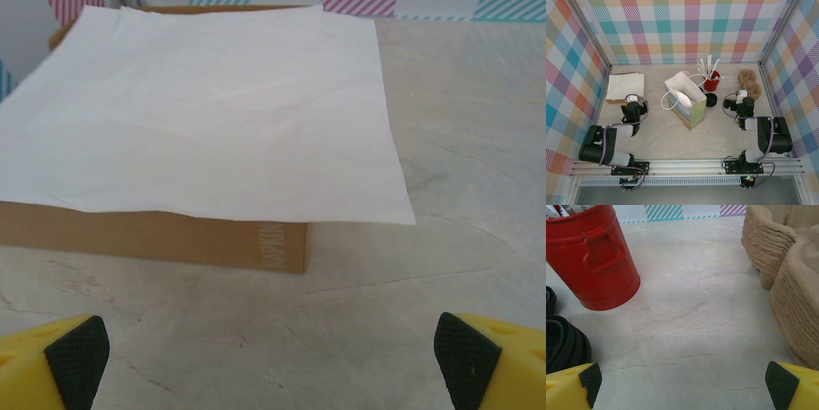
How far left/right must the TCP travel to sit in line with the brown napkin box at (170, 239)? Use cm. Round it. Left 5 cm.
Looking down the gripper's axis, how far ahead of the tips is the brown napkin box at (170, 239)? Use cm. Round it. 8 cm.
